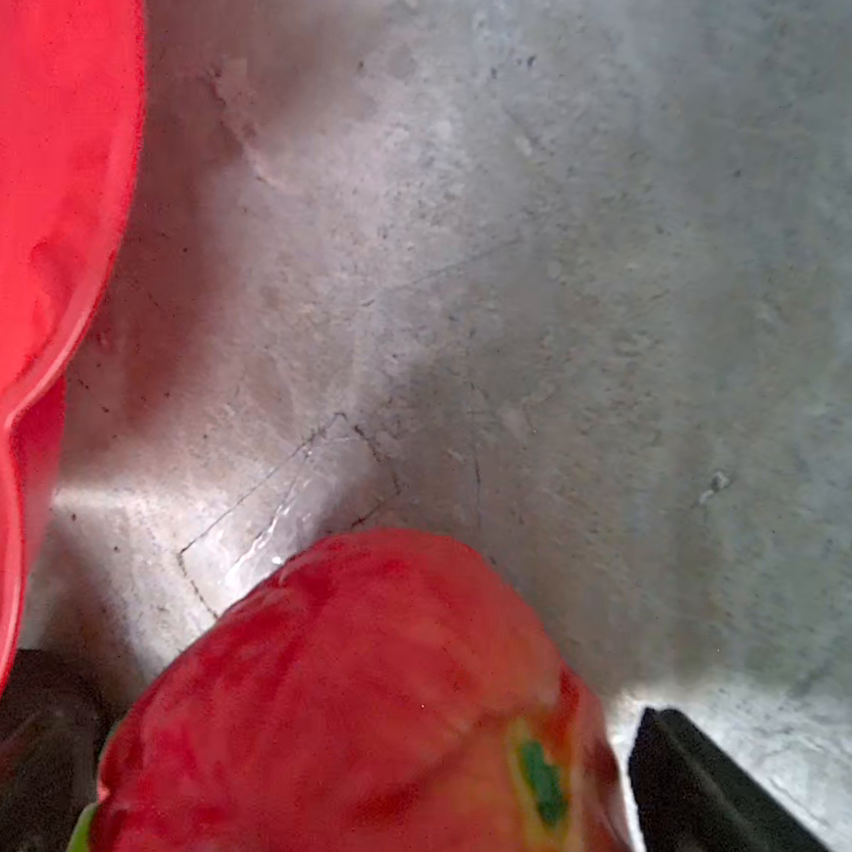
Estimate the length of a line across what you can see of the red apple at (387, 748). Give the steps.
True size ≈ 6.4 cm
Endpoints: (105, 748), (608, 748)
Apparent size = 608 − 105 = 503 px
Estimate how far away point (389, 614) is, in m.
0.08
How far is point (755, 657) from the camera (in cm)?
10.5
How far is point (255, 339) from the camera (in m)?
0.13
